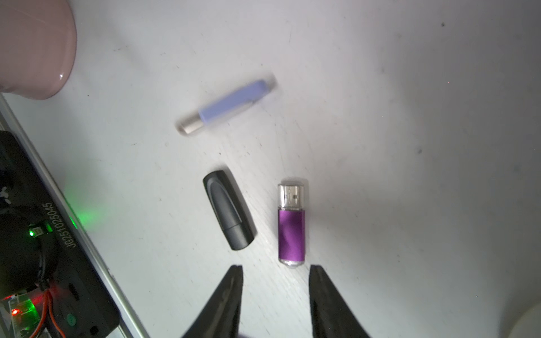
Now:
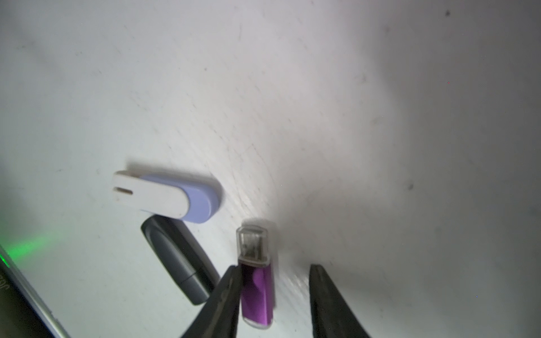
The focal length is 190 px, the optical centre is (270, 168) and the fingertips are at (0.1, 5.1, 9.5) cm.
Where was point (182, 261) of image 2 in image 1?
[230, 212]
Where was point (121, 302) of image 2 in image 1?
[172, 257]
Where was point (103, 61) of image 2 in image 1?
[181, 59]
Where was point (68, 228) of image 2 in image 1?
[134, 193]
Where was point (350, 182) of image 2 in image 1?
[371, 148]
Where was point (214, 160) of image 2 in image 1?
[263, 134]
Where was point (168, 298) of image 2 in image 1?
[213, 249]
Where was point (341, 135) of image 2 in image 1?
[365, 111]
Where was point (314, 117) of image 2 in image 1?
[344, 99]
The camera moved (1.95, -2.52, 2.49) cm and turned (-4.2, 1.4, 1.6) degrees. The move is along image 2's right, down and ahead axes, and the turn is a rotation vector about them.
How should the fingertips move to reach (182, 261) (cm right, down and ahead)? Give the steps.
Match in image 1: (230, 212)
Lens distortion: small
With the camera's turn undone = (230, 212) rotated by (4.2, -1.4, -1.6) degrees = (227, 199)
Disparity in y = 199 - 261 = -62 px
Pixels from centre = 199 - 168 = 31 px
Depth = (focal length · move down - pixels from centre · move ahead) / disparity = (190 · (-2.52) - 31 · 2.49) / (-62) = (-478.8 - 77.19) / (-62) = -555.99 / (-62) = 9.0 cm
Right of the camera ≈ -4.2 cm
Down from the camera ≈ 4.1 cm
Offset = (right, down, depth) - fingertips = (-4.2, 4.1, 9.0) - (0.1, 5.1, 9.5) = (-4.3, -1.0, -0.5) cm
Is that point where the fingertips would close? maybe
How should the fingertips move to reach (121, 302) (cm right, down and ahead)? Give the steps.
Match in image 1: (172, 257)
Lens distortion: small
With the camera's turn undone = (172, 257) rotated by (4.2, -1.4, -1.6) degrees = (172, 244)
Disparity in y = 244 - 302 = -58 px
Pixels from centre = 244 - 168 = 76 px
Depth = (focal length · move down - pixels from centre · move ahead) / disparity = (190 · (-2.52) - 76 · 2.49) / (-58) = (-478.8 - 189.24) / (-58) = -668.04 / (-58) = 11.5 cm
Right of the camera ≈ -9.1 cm
Down from the camera ≈ 7.6 cm
Offset = (right, down, depth) - fingertips = (-9.1, 7.6, 11.5) - (0.1, 5.1, 9.5) = (-9.2, 2.5, 2.0) cm
Is that point where the fingertips would close? no
